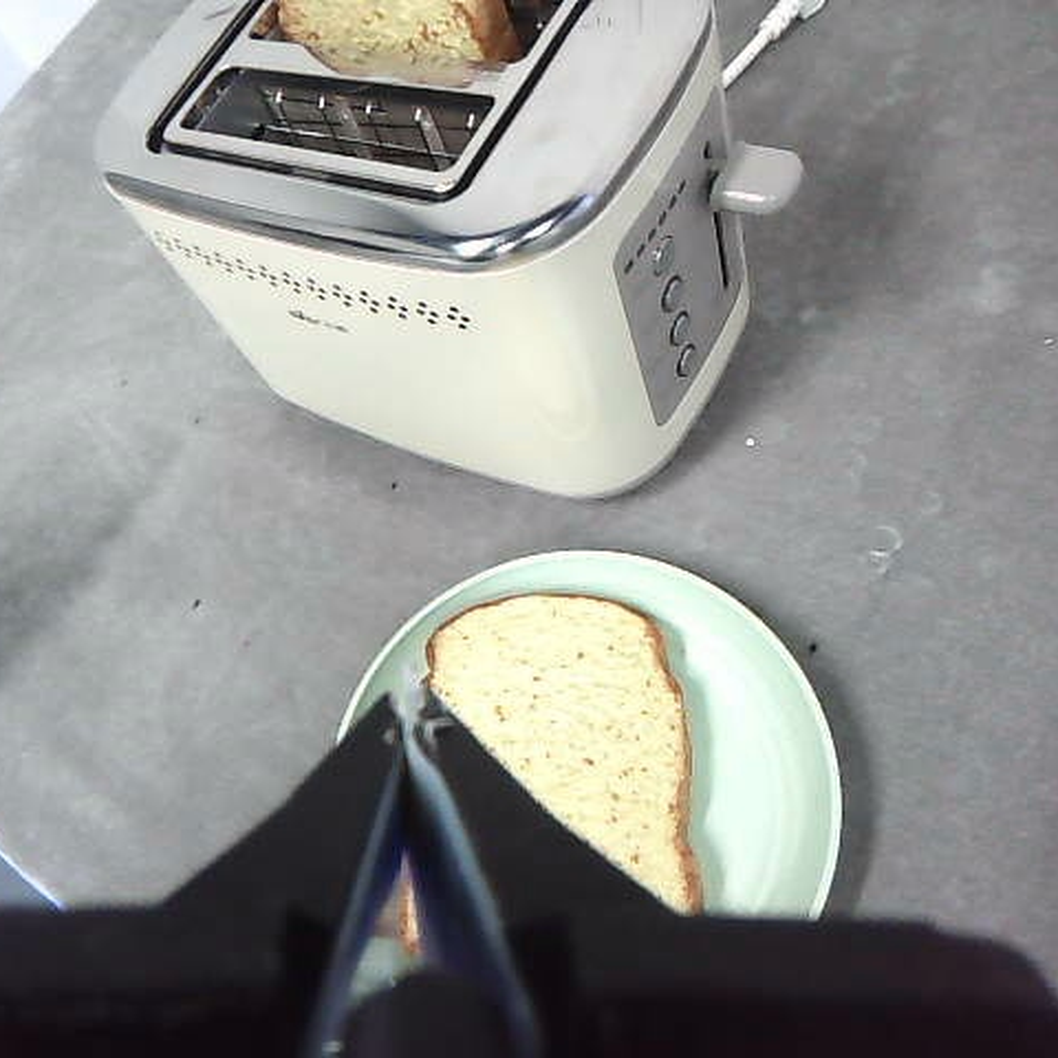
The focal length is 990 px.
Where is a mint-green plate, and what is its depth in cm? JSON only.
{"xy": [768, 792], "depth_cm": 37.9}
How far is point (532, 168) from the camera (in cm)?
32.9
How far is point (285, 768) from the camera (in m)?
0.462
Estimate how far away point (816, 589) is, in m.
0.415
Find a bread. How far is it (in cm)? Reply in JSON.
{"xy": [355, 34], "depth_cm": 40.7}
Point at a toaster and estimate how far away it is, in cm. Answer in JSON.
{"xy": [483, 265], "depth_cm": 32.8}
